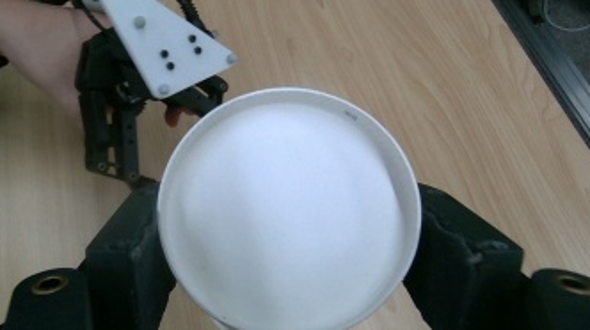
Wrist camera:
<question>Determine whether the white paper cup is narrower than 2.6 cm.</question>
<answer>nope</answer>
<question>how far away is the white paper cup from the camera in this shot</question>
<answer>7.9 cm</answer>
